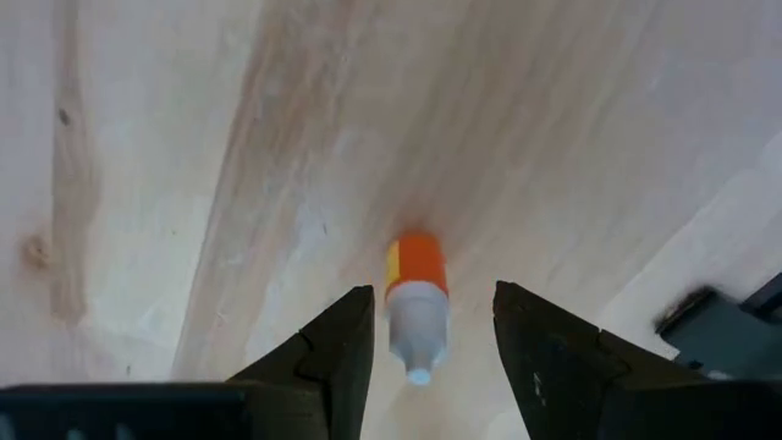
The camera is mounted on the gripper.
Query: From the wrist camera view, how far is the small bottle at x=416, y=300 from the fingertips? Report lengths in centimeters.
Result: Approximately 0.5 centimeters.
